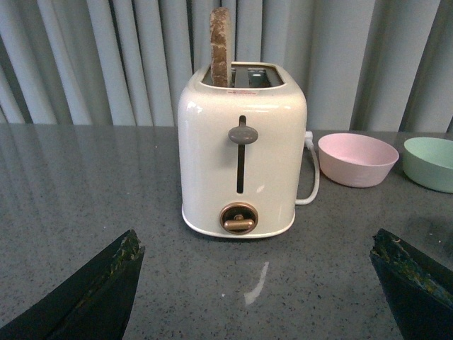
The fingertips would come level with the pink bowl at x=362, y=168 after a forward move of 26 centimetres.
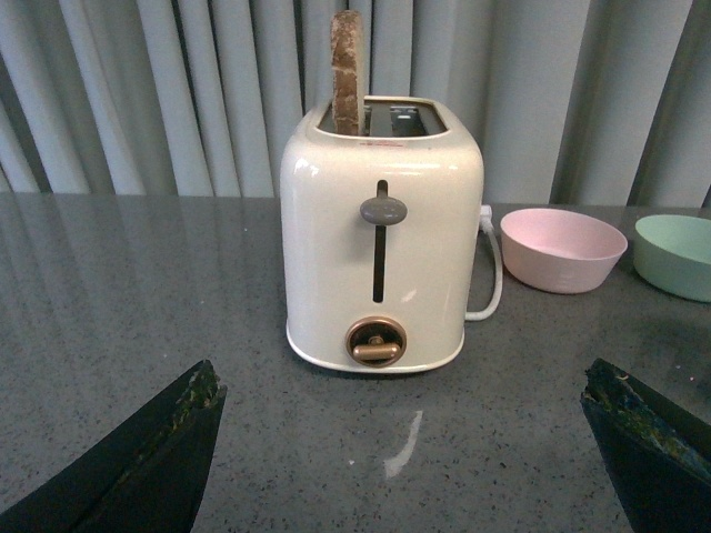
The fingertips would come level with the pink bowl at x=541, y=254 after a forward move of 27 centimetres.
